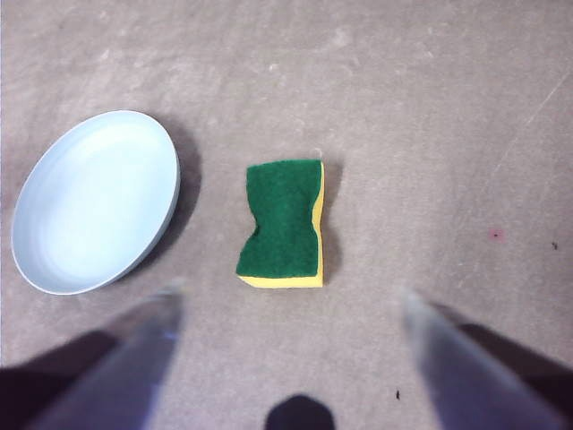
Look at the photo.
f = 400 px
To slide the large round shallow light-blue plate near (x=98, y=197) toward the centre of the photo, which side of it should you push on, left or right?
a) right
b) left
b) left
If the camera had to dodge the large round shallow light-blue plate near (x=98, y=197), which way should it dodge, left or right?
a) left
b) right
b) right
